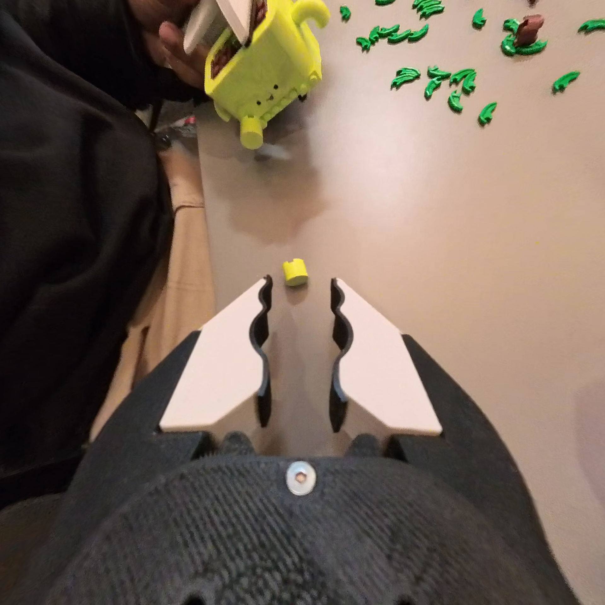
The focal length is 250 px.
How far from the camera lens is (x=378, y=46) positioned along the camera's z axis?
0.729 ft

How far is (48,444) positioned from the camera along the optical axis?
0.685 ft

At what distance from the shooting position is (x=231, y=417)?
0.065 meters

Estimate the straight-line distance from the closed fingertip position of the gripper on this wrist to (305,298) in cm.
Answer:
2.7

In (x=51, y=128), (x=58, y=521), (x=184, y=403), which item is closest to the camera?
(x=58, y=521)

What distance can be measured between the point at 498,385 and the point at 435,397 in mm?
100

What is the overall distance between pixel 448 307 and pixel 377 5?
0.957ft

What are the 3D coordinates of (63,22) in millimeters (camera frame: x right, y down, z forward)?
(-204, -239, 217)

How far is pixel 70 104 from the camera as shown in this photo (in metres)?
0.199

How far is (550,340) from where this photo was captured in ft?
0.455

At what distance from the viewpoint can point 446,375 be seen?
76 mm

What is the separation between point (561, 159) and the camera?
0.534 feet

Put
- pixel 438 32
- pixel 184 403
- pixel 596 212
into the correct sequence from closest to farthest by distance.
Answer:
1. pixel 184 403
2. pixel 596 212
3. pixel 438 32

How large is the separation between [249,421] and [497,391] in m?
0.139

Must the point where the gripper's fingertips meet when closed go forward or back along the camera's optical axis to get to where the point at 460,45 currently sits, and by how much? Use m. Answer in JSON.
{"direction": "forward", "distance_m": 0.050}

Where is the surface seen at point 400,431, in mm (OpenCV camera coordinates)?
(24, 32, 63)

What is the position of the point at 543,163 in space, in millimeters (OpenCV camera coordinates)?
(156, -90, 165)

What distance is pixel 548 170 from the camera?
163 mm

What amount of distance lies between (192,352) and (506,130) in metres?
0.242

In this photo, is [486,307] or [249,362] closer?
[249,362]

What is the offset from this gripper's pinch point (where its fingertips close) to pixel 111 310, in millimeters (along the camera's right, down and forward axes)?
(-153, 21, 51)

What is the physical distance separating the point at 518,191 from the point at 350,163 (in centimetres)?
11.4

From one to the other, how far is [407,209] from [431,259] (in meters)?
0.040

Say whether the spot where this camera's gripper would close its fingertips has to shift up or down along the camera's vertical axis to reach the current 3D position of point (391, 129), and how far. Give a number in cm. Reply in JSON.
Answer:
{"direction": "up", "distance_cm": 12.0}

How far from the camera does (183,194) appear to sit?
25.2 cm

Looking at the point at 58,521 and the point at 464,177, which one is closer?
the point at 58,521
